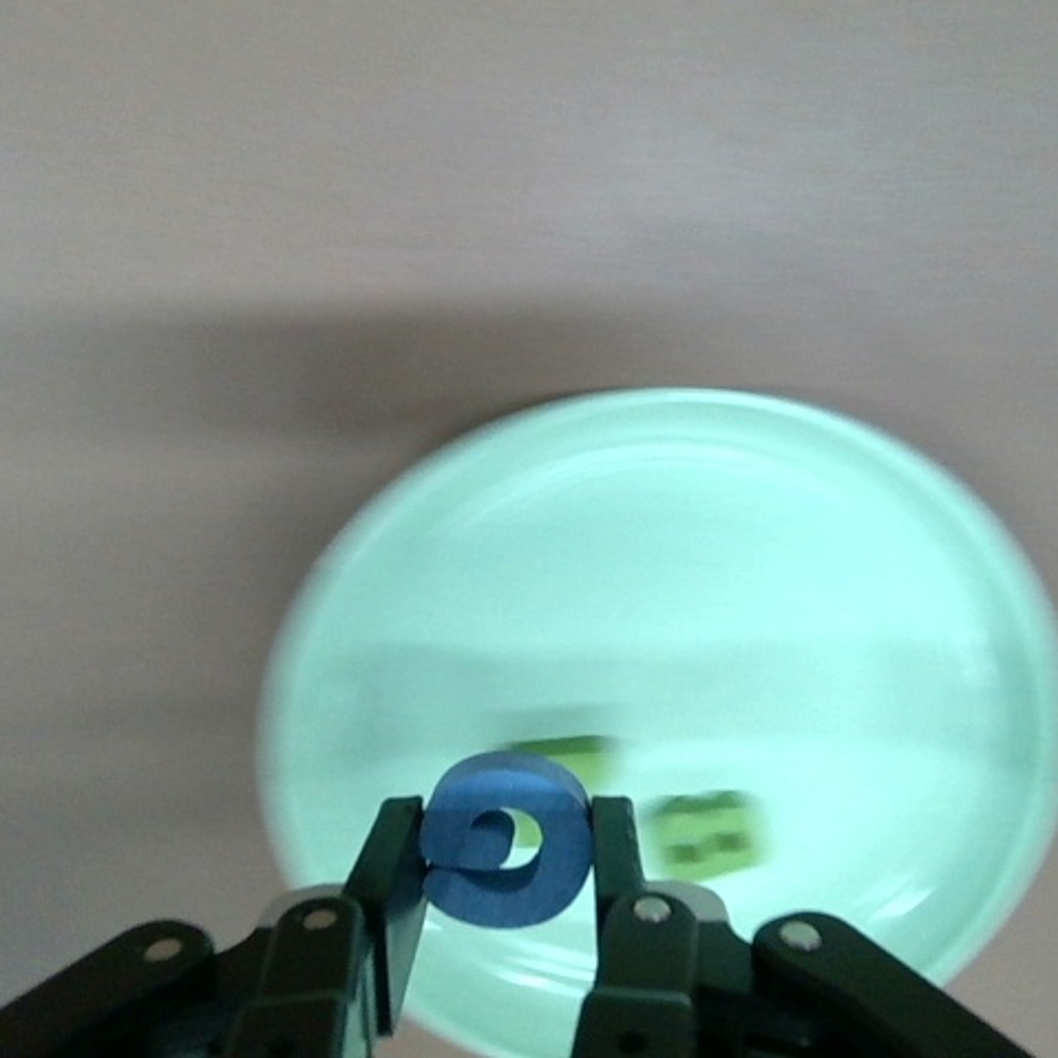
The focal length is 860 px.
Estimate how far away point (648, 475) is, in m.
0.214
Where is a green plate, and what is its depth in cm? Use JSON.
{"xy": [822, 595], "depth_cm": 22.4}
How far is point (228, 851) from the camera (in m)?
0.249
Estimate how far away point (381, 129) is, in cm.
19.5
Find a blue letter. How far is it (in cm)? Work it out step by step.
Position in the image: (506, 838)
Endpoints: (506, 754), (506, 928)
Size in pixels = 928 - 754 = 174 px
Actual size: about 3.0 cm
Depth = focal length * actual size / size in pixels = 860 * 3.0 / 174 = 14.8 cm
